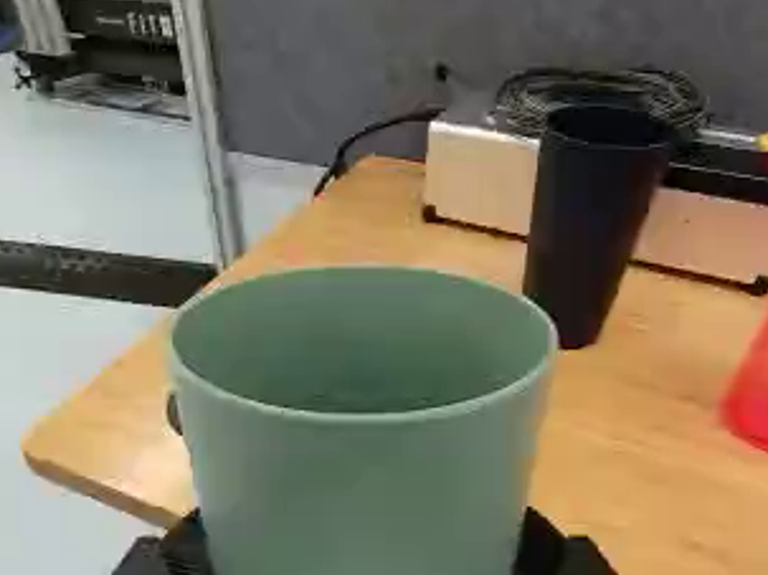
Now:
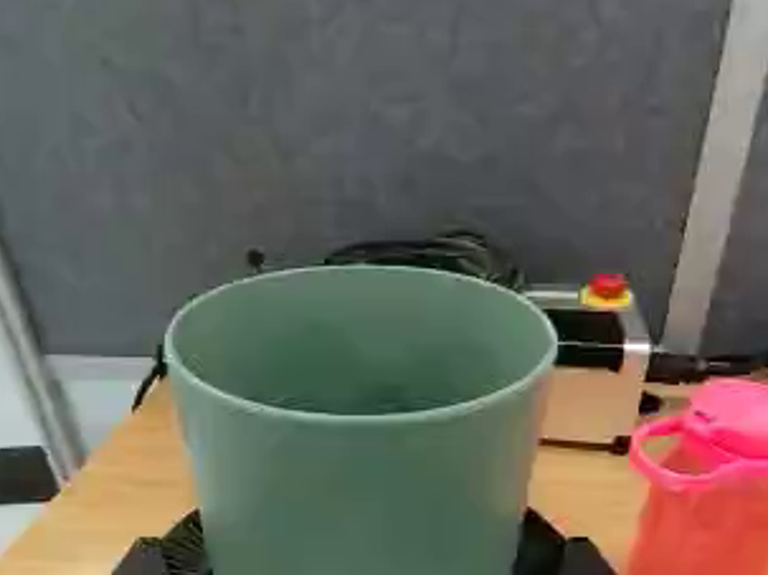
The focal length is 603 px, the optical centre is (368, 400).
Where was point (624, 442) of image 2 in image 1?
[765, 278]
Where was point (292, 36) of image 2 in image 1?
out of view
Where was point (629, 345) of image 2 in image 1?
out of view
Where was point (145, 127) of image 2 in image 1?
out of view
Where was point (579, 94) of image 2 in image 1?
out of view
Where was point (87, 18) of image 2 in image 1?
out of view
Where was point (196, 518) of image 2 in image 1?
on the gripper
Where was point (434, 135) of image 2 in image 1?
out of view
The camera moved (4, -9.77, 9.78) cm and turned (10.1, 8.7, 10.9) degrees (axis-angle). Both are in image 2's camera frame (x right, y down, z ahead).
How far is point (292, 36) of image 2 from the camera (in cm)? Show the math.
In image 1: out of view, so can't triangulate
Depth ≈ 59.2 cm
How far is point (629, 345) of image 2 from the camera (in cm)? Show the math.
In image 1: out of view, so can't triangulate
Depth ≈ 47.5 cm
